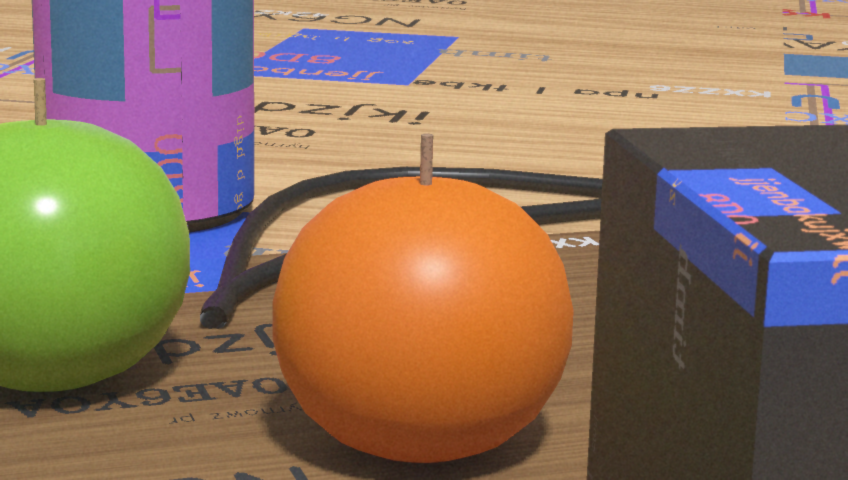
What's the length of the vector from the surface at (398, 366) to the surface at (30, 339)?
approx. 0.086 metres
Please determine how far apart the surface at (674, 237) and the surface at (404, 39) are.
approx. 0.663 metres
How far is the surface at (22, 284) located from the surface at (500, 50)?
approx. 0.501 metres
